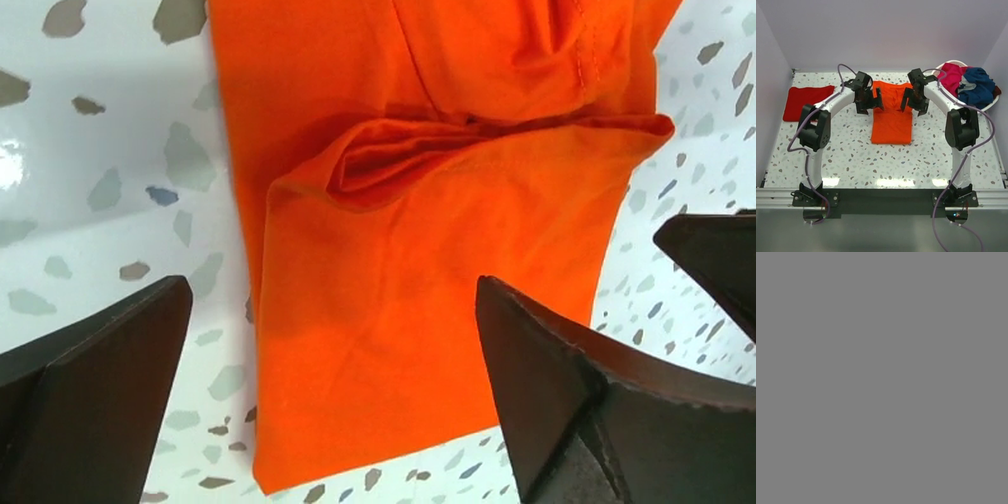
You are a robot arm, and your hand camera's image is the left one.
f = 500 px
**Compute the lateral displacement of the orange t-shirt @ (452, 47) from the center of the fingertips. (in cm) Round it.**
4 centimetres right, roughly.

